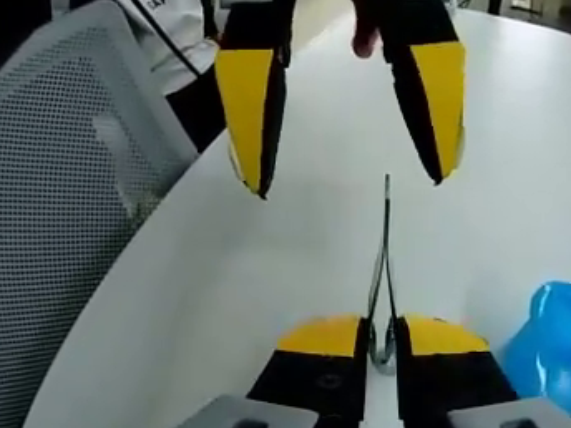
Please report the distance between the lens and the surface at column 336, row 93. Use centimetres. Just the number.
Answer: 33.6
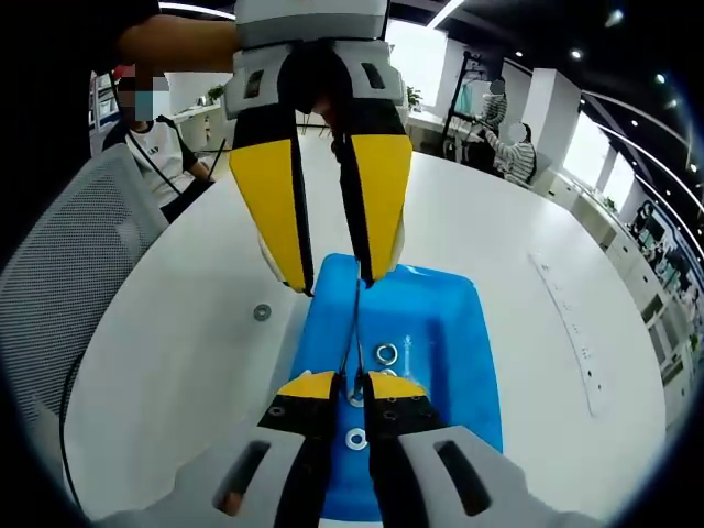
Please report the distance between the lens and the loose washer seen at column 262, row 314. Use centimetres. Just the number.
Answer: 18.8
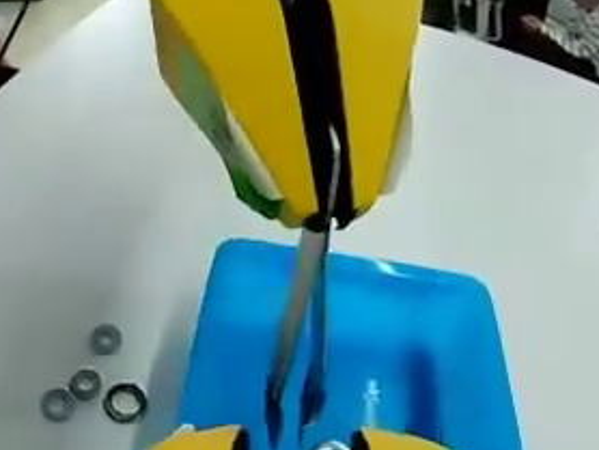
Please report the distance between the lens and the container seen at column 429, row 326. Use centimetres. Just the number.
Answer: 21.1
